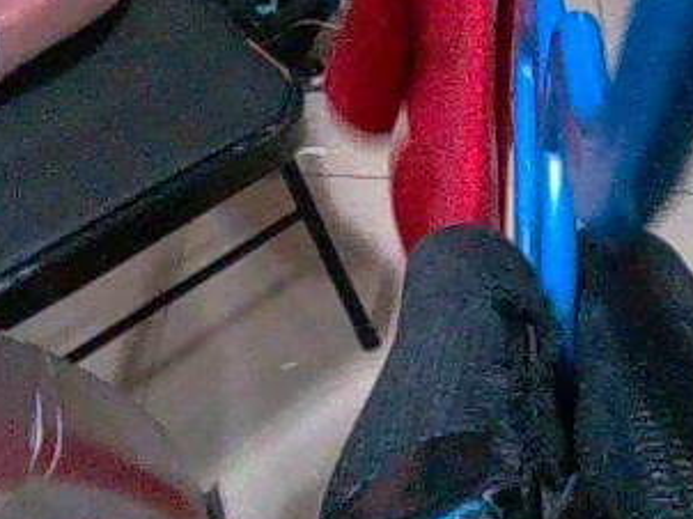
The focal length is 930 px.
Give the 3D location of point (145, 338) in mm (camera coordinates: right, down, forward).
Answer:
(-219, 86, 1079)

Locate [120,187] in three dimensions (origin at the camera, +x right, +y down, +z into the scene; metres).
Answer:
(-0.169, -0.057, 0.728)

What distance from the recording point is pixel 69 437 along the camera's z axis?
1.574 feet

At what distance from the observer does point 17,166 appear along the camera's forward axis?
751mm

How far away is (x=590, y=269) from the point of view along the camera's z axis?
8.1cm

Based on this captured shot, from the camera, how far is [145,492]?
54.7cm

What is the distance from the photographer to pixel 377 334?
1.05 m

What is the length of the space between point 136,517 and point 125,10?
49.4 centimetres

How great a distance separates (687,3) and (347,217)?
1098 mm

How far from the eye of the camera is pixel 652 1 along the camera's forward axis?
0.06 metres

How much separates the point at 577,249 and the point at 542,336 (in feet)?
0.05

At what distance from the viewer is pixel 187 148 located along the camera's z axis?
0.75m

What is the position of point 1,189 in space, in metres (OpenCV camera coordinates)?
(-0.259, -0.055, 0.737)

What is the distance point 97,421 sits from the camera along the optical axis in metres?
0.51

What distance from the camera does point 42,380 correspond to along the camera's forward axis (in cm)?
47.3

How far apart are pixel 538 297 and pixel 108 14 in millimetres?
844
